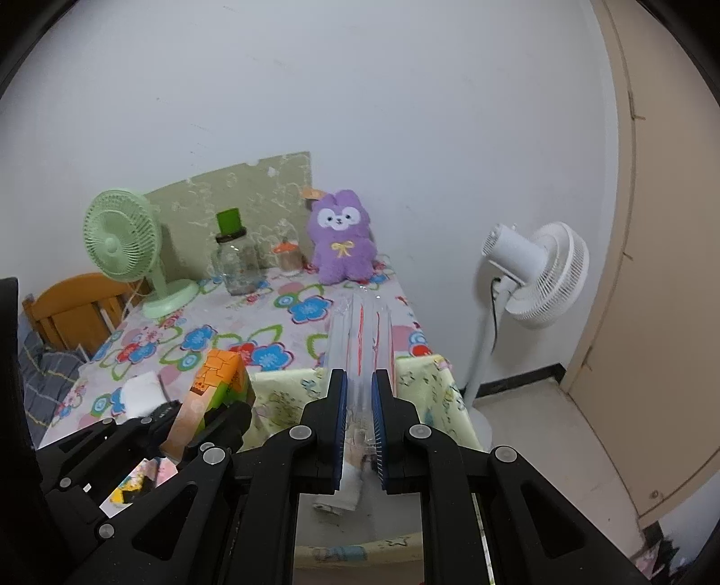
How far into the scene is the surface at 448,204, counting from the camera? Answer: 26.4 inches or so.
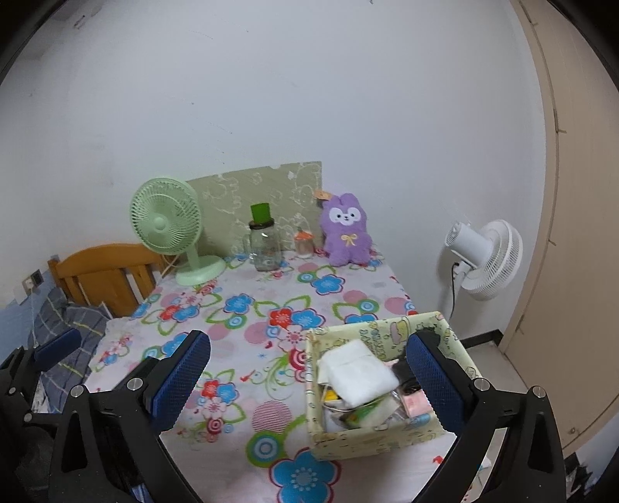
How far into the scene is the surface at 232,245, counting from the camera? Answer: 31.6 inches or so.
